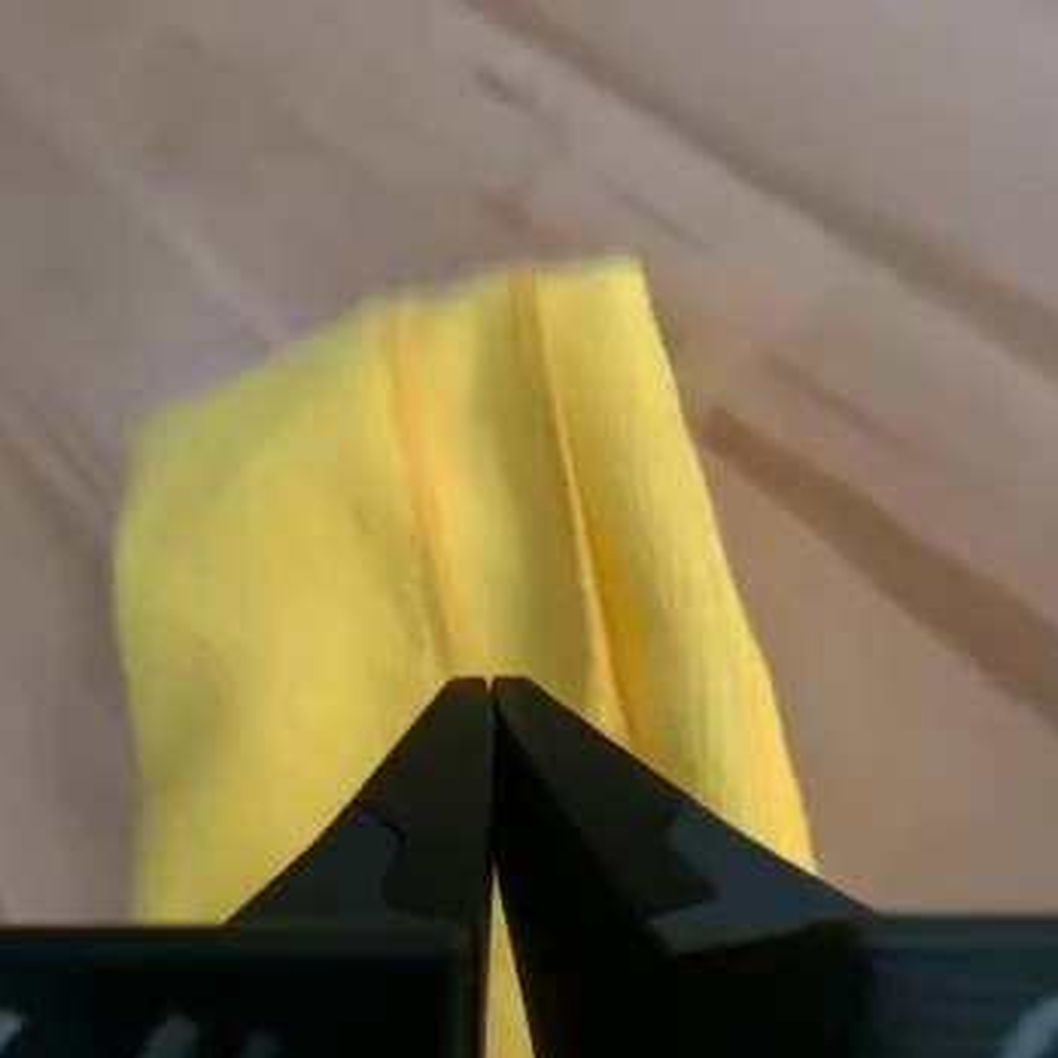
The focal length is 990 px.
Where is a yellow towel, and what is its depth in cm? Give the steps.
Location: (418, 515)
Edge pixels: (118, 618), (724, 559)
Size in the image = √((724 − 118)² + (618 − 559)²) = 609 px
Physical size ≈ 12.7 cm
Depth = focal length × physical size / size in the image = 990 × 12.7 / 609 = 20.6 cm
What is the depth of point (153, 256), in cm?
25.0
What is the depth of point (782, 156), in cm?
19.0
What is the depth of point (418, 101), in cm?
22.8
